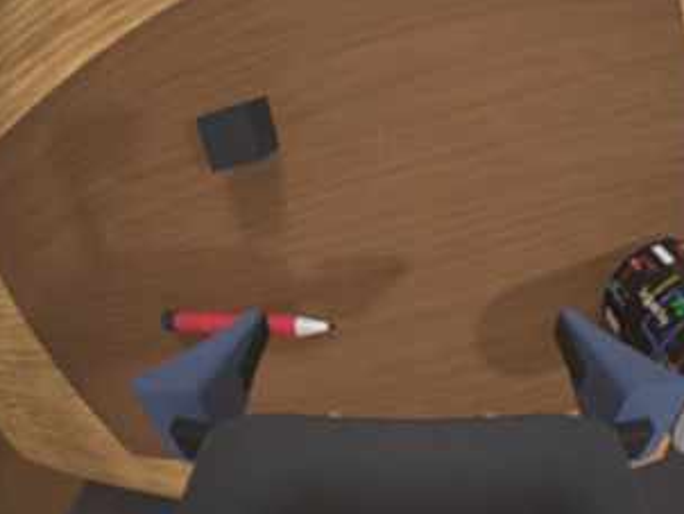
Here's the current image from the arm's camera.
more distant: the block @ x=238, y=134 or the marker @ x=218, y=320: the marker
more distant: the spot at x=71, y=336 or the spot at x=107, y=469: the spot at x=107, y=469
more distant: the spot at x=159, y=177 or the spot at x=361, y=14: the spot at x=159, y=177
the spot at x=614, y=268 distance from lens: 206mm
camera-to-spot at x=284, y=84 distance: 191mm
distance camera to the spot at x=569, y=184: 189mm
